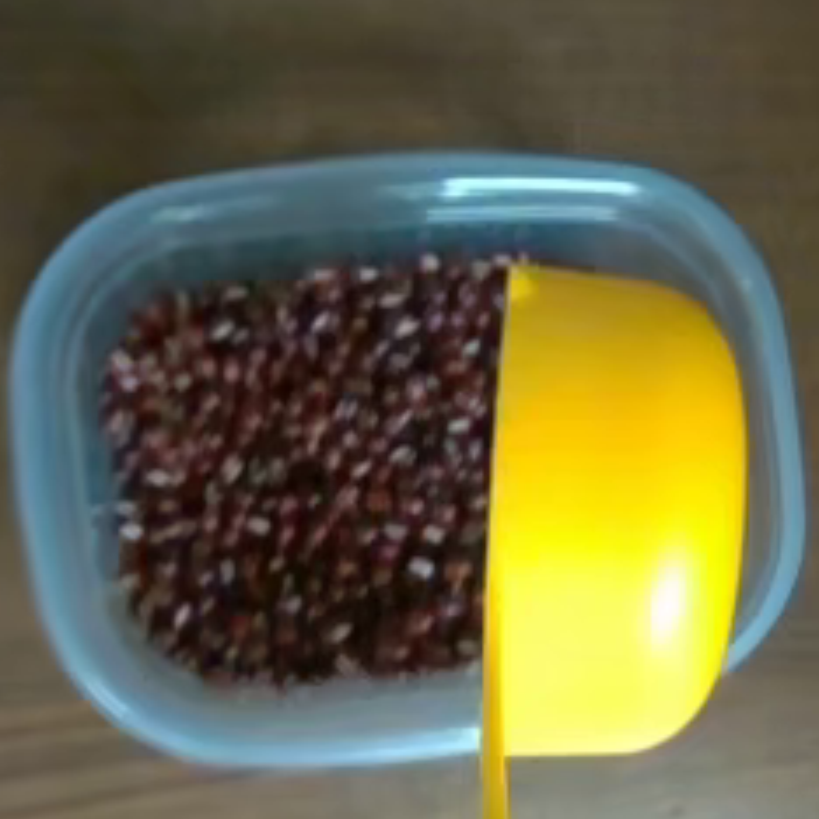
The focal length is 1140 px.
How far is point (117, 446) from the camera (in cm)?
24.6
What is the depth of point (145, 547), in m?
0.248
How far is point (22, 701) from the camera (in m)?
0.280
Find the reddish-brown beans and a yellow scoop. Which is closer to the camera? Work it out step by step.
Reddish-brown beans: pixel (295, 470), depth ≈ 25.7 cm
Yellow scoop: pixel (614, 502), depth ≈ 12.4 cm
Depths: 12.4 < 25.7
Closer to the camera: yellow scoop
